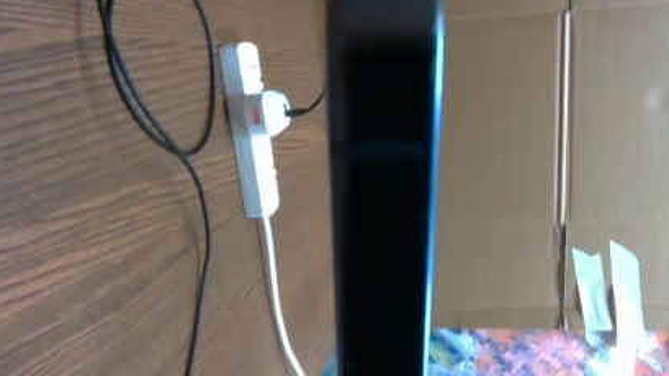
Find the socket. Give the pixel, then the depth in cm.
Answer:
[252,144], 64.6 cm

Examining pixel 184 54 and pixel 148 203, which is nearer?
pixel 148 203

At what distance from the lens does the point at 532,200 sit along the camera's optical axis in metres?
0.965

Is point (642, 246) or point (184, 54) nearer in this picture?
point (184, 54)

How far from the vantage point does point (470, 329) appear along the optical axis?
1054mm

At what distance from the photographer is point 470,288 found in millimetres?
1032

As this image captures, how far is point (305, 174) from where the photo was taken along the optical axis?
886mm

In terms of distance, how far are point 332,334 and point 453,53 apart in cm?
56.4

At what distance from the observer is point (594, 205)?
937 mm

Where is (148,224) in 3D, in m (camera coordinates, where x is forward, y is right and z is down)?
(0.480, -0.161, 0.033)

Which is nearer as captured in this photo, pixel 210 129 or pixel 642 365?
pixel 210 129

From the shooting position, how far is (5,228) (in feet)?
1.131

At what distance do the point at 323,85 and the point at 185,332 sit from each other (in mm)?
601

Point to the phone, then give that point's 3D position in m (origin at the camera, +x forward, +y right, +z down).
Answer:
(385, 177), at (0.050, 0.005, -0.001)

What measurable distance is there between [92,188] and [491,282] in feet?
2.616

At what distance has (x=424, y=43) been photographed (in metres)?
0.046

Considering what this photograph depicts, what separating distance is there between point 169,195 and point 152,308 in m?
0.106

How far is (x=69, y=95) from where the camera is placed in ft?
1.325

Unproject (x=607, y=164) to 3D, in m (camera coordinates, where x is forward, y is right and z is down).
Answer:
(0.918, 0.493, -0.044)
